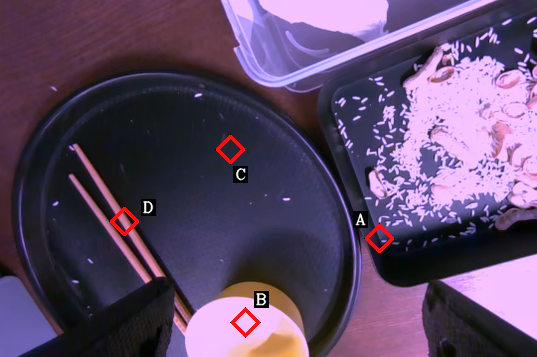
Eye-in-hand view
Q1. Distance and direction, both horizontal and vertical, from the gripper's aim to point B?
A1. left: 5.7 centimeters, down: 21.8 centimeters

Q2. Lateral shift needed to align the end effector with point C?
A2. left: 6.2 centimeters

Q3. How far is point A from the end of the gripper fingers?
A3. approximately 22.8 centimeters

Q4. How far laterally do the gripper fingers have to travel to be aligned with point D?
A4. left: 18.2 centimeters

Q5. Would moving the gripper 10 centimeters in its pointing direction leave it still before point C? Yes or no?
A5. yes

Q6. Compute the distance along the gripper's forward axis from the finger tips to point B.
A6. approximately 18.0 centimeters

